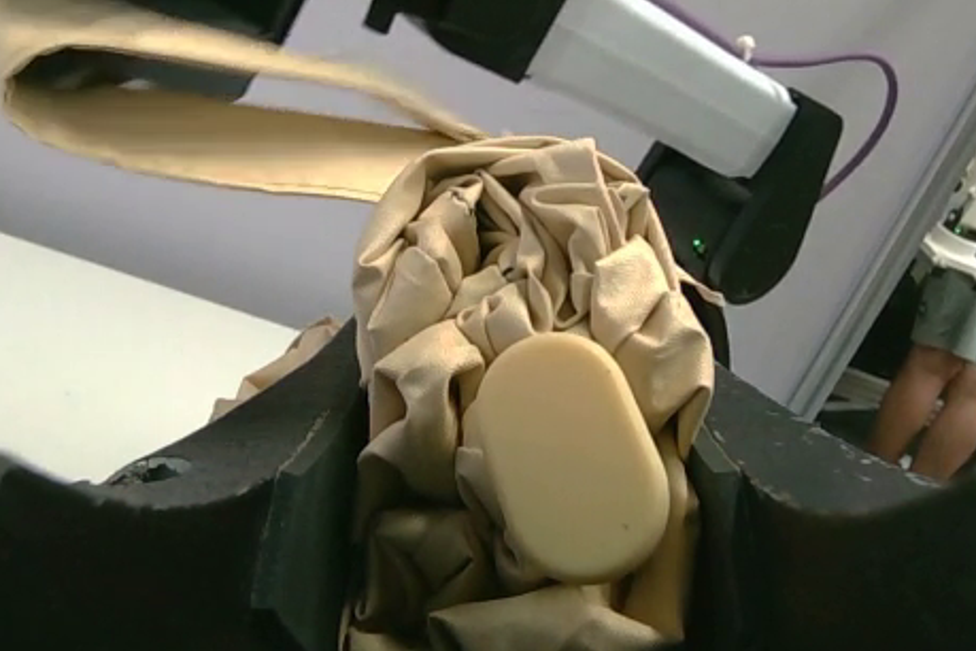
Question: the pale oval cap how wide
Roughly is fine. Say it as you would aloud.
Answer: Sixteen millimetres.

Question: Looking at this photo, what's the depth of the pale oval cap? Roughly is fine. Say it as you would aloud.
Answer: Seventy-nine millimetres.

